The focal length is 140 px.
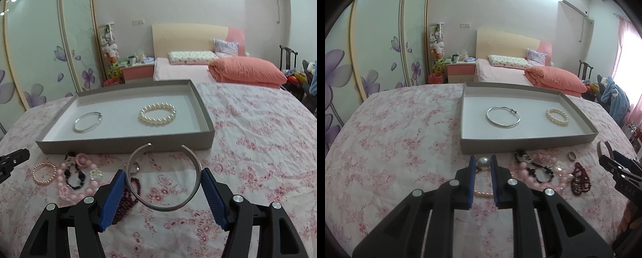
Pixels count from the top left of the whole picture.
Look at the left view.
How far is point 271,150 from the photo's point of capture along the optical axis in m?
0.18

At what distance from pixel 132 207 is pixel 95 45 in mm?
2366

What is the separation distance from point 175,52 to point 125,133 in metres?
1.98

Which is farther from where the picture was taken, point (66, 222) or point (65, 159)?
point (65, 159)

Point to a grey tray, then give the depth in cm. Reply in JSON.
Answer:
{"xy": [127, 146], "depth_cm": 19.5}

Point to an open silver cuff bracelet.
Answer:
[164,206]

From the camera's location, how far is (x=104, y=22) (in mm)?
1631

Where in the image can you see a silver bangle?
(86, 123)

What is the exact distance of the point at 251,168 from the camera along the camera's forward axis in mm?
160

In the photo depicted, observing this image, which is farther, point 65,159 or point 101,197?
point 65,159

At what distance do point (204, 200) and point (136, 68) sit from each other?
1961 millimetres

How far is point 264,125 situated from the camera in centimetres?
22.6

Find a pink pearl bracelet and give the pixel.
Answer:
(44,172)

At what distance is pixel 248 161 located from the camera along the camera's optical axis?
0.556 ft

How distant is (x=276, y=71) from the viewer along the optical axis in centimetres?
86.5

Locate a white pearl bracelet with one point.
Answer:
[157, 114]

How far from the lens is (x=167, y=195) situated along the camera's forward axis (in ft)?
0.49

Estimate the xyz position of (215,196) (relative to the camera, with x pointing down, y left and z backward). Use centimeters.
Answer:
(4.2, -3.6, -7.7)

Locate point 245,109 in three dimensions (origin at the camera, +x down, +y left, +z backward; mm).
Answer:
(-47, -196, -274)

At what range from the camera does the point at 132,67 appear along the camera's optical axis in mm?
1826

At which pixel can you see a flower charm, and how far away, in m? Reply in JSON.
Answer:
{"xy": [94, 173], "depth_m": 0.171}

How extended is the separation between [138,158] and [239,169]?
14.3cm

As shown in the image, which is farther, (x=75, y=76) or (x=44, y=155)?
(x=75, y=76)
